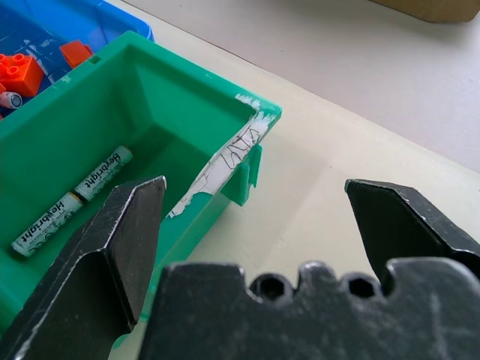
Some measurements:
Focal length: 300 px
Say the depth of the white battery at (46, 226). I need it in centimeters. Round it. roughly 20 cm
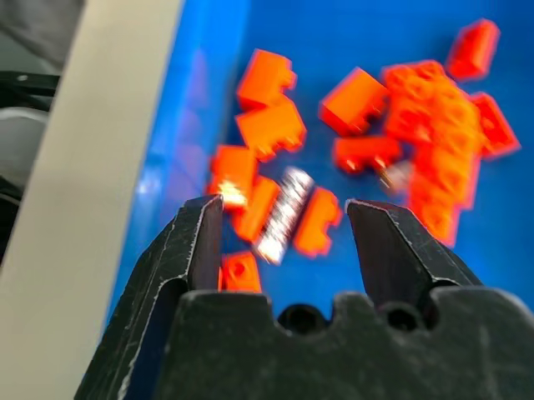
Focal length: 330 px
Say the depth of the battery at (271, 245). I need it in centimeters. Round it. roughly 15 cm
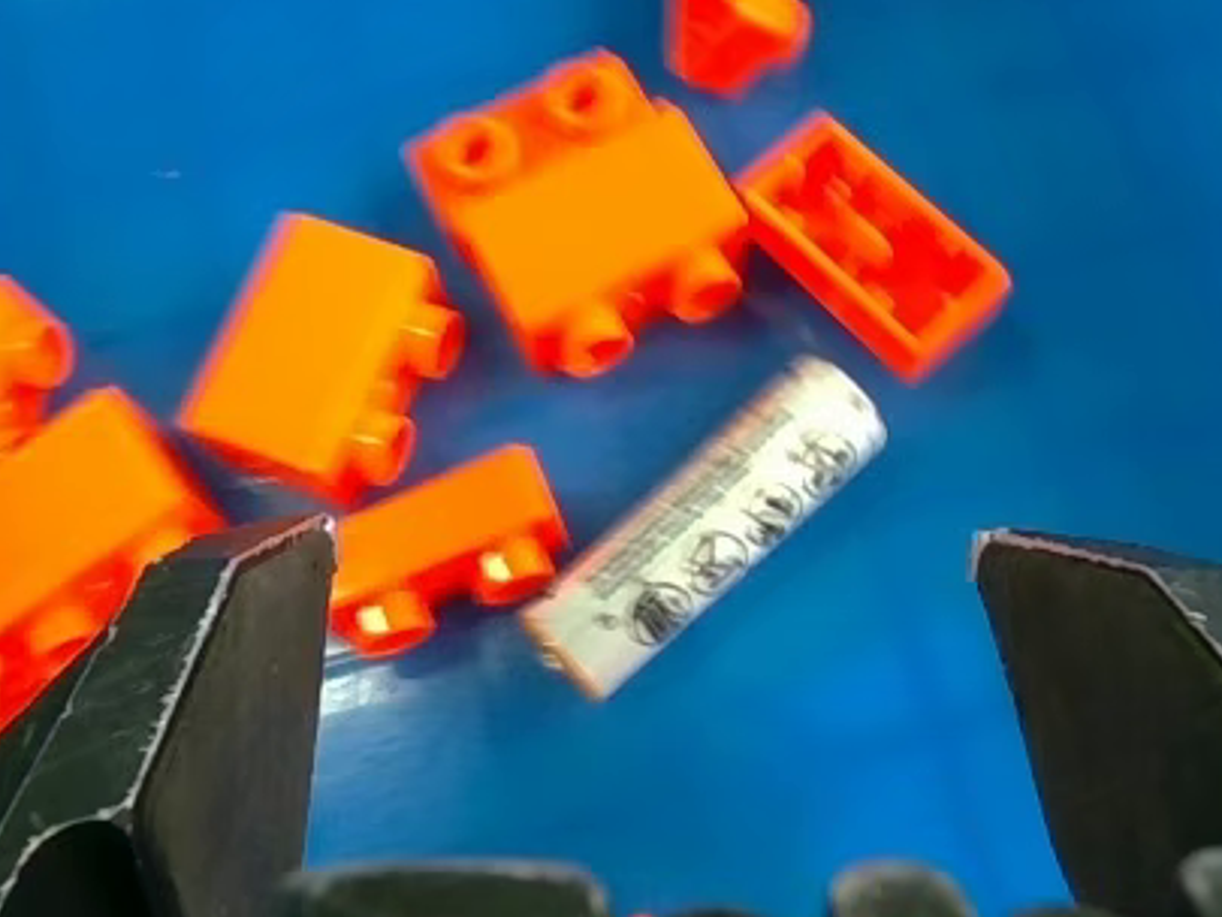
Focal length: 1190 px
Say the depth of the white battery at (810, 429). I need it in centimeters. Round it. roughly 14 cm
